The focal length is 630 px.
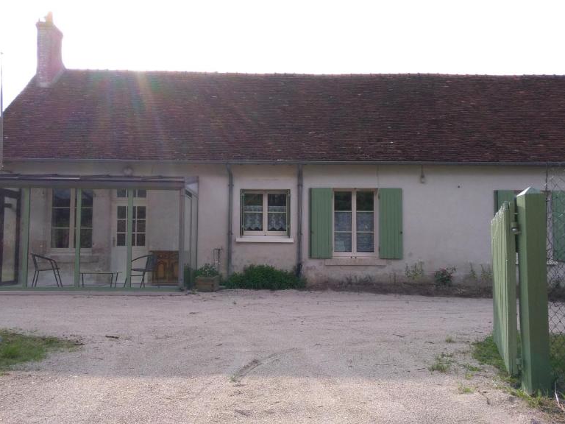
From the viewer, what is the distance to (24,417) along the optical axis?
428cm

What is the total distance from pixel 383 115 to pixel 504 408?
38.1ft

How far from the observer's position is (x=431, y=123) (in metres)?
15.0

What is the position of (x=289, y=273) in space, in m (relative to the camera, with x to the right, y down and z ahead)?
(0.15, 1.32, 13.48)

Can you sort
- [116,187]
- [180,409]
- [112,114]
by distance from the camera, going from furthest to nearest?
[112,114] > [116,187] > [180,409]

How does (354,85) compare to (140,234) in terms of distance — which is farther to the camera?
(354,85)

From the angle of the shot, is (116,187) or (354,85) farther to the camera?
(354,85)

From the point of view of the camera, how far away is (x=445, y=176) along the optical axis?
1381 centimetres

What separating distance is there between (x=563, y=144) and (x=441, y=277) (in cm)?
418

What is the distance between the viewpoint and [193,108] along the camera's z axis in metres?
15.7

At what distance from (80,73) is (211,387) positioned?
557 inches

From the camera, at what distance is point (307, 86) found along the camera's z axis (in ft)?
55.4

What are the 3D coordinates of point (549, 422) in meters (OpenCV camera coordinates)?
(1.73, 1.37, 4.06)

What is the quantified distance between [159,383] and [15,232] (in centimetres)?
839

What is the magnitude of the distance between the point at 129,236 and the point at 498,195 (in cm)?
790

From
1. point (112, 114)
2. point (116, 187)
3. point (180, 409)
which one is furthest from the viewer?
point (112, 114)

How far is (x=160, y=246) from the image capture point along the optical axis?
494 inches

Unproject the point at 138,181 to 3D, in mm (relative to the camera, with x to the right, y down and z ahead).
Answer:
(-2811, -597, 12220)

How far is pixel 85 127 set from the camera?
577 inches

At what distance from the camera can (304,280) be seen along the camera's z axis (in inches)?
531

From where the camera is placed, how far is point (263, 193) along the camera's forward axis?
14.0 metres

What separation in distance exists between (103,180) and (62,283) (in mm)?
2183

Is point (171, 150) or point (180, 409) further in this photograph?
point (171, 150)
